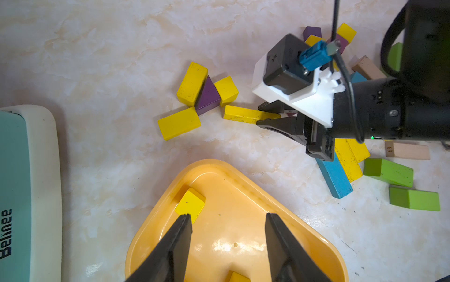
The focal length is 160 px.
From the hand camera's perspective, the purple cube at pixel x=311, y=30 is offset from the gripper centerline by 12 cm up.
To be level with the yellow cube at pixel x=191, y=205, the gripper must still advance 9 cm.
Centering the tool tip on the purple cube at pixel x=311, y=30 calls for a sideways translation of 16 cm to the right.
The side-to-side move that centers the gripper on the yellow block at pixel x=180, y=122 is 7 cm to the left.
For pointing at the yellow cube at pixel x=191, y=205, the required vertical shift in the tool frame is down.
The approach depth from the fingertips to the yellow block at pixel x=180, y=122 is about 16 cm.
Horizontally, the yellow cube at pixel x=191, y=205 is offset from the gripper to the left.
